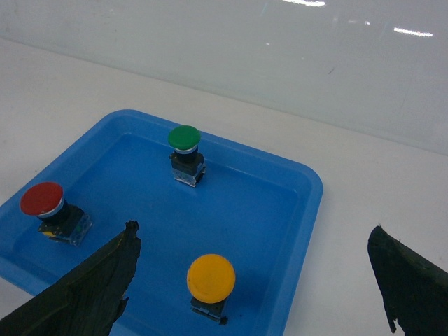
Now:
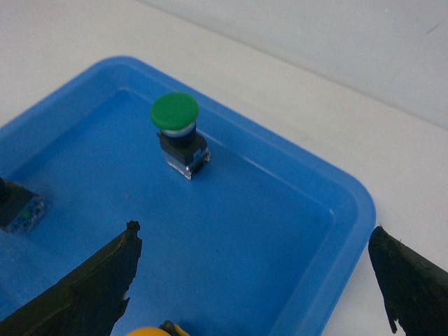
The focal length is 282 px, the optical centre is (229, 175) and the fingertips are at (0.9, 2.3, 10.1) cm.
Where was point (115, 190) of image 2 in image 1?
[140, 203]
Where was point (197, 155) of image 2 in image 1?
[199, 167]
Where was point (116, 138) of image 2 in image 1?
[130, 168]
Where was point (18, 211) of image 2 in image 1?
[75, 225]
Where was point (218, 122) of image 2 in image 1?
[207, 145]
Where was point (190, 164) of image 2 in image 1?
[195, 175]
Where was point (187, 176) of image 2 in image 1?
[192, 184]
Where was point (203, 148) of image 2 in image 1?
[202, 162]
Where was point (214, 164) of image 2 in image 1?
[209, 174]
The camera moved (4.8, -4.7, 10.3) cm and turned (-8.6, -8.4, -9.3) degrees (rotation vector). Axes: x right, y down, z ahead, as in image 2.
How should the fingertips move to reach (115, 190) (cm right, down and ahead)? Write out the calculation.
In image 1: (140, 203)
Lens distortion: small
Corrected for the turn = (140, 203) rotated by (8.6, 8.4, 9.3) degrees = (184, 149)
Disparity in x = 184 - 115 = 69 px
Pixels from centre = 184 - 229 = -45 px
Depth = (focal length * move right - pixels from centre * move ahead) / disparity = (282 * 4.8 - (-45) * 10.3) / 69 = (1353.6 - (-463.5)) / 69 = 1817.1 / 69 = 26.3 cm
Right of the camera = (x - centre x) * depth / focal length = (115 - 229) * 26.3 / 282 = -10.6 cm
Down from the camera = (y - centre y) * depth / focal length = (190 - 175) * 26.3 / 282 = 1.4 cm
From the fingertips = (right, down, depth) - fingertips = (-10.6, 1.4, 26.3) - (0.9, 2.3, 10.1) = (-11.5, -0.9, 16.2) cm
Would the fingertips close on that exact spot? no
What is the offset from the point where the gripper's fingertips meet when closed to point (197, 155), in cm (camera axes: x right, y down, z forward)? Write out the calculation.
In image 1: (199, 167)
Lens distortion: small
Corrected for the turn = (199, 167) rotated by (8.6, 8.4, 9.3) degrees = (245, 123)
Disparity in x = 245 - 197 = 48 px
Pixels from centre = 245 - 229 = 16 px
Depth = (focal length * move right - pixels from centre * move ahead) / disparity = (282 * 4.8 - 16 * 10.3) / 48 = (1353.6 - 164.8) / 48 = 1188.8 / 48 = 24.8 cm
Right of the camera = (x - centre x) * depth / focal length = (197 - 229) * 24.8 / 282 = -2.8 cm
Down from the camera = (y - centre y) * depth / focal length = (155 - 175) * 24.8 / 282 = -1.8 cm
From the fingertips = (right, down, depth) - fingertips = (-2.8, -1.8, 24.8) - (0.9, 2.3, 10.1) = (-3.7, -4.1, 14.7) cm
Would the fingertips close on that exact spot? no
